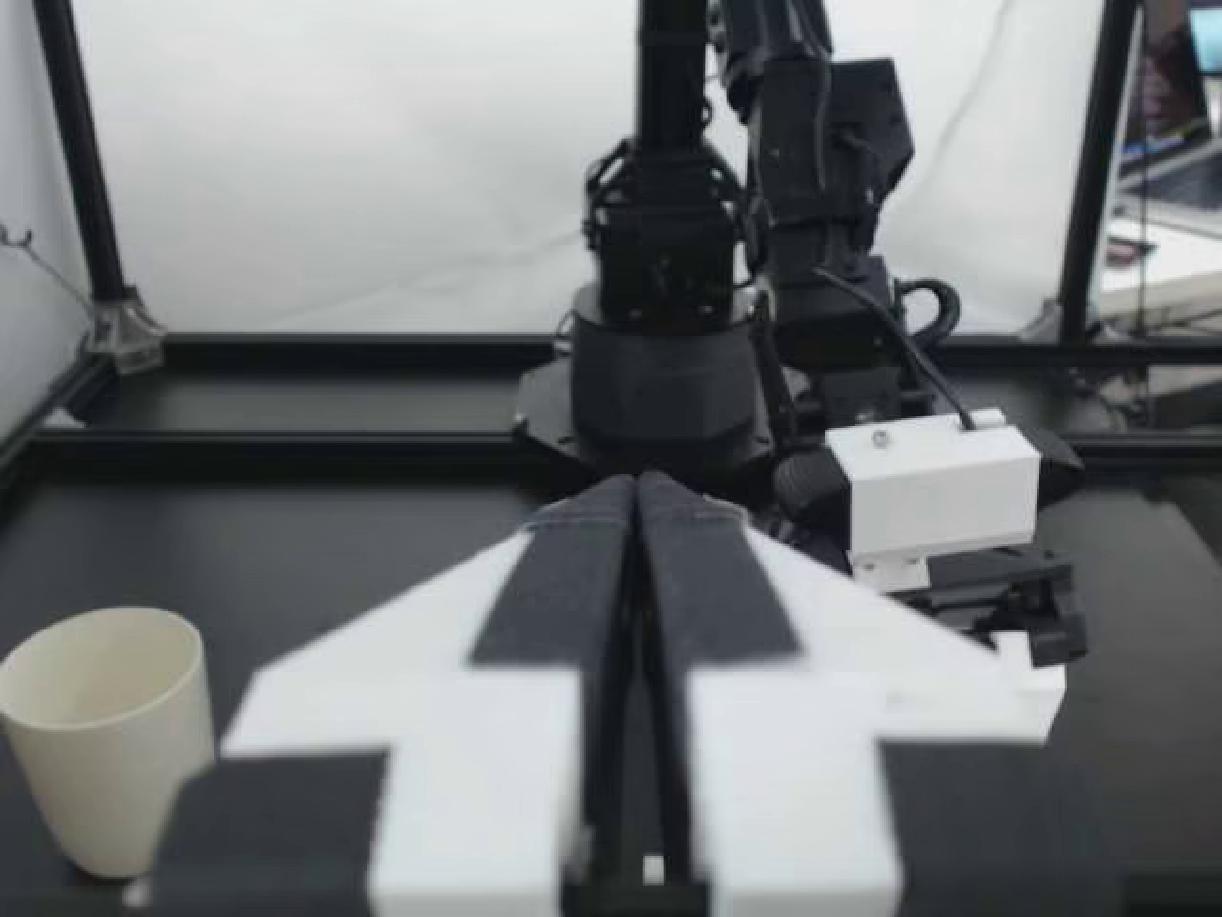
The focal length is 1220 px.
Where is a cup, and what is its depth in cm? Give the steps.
Pixel: (105, 734)
Edge pixels: (94, 611), (124, 879)
Span in the image = sqrt((124 - 94)^2 + (879 - 611)^2) = 270 px
True span: about 10.8 cm
Distance from the camera = focal length * true span / span in the image = 1220 * 10.8 / 270 = 48.8 cm
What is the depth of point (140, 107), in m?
0.91
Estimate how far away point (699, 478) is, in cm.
73.1
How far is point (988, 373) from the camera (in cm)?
92.4
